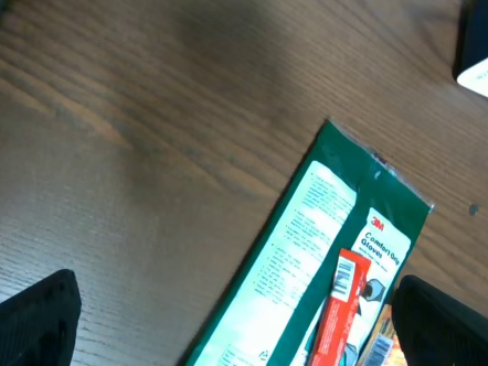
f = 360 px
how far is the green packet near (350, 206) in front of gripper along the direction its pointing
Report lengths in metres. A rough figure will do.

0.19 m.

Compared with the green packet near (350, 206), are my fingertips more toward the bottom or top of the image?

Bottom.

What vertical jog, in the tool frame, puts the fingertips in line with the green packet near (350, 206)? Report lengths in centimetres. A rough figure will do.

Down by 9 cm.

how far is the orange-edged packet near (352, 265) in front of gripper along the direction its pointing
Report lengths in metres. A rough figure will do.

0.16 m.

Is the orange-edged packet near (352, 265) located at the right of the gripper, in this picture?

Yes.

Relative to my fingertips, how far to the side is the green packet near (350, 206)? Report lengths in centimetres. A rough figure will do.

Right by 10 cm.

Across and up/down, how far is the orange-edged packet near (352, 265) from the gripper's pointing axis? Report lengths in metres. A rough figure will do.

Right by 0.10 m and down by 0.13 m.

